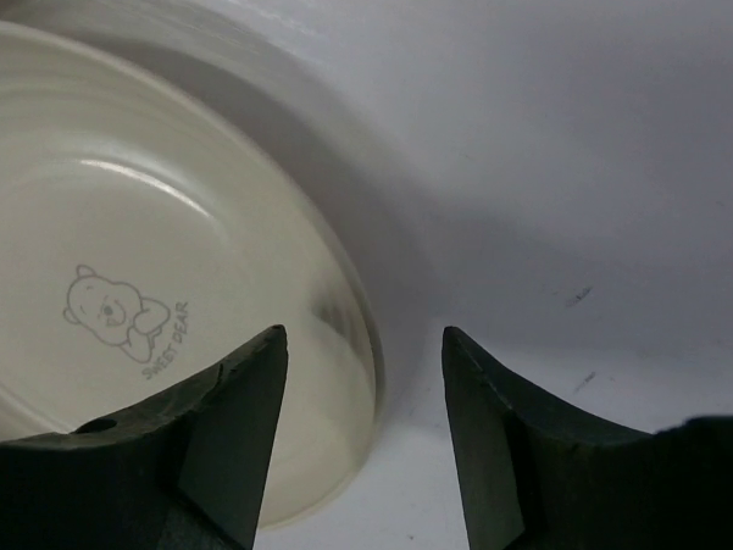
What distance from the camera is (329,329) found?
0.16 m

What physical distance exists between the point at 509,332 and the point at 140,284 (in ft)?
0.41

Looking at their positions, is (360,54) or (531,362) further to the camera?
(531,362)

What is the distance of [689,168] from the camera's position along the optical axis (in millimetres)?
120

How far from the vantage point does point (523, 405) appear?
0.272ft

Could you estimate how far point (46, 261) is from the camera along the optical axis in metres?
0.16

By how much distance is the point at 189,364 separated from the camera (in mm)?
180

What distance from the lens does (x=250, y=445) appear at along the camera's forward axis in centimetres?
11.1

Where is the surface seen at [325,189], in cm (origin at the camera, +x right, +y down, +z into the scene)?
(-1.2, -2.4, 13.8)

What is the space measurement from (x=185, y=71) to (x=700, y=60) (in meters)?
0.13

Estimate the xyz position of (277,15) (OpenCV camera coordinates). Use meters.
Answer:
(-0.022, -0.063, 0.117)

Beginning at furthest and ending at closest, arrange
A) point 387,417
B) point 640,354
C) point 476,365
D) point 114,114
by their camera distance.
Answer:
1. point 387,417
2. point 640,354
3. point 114,114
4. point 476,365

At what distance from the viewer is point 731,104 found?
111 mm

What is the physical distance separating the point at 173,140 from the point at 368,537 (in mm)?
195

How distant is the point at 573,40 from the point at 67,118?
0.431ft

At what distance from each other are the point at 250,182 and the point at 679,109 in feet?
0.36

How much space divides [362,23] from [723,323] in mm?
135

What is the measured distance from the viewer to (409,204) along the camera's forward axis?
137mm

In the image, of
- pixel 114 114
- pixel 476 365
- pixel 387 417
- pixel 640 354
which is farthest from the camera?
pixel 387 417

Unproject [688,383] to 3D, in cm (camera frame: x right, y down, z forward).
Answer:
(10.7, 3.6, 15.4)

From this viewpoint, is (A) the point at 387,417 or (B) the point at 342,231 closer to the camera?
(B) the point at 342,231

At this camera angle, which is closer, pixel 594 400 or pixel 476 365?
pixel 476 365

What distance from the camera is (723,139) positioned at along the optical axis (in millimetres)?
115
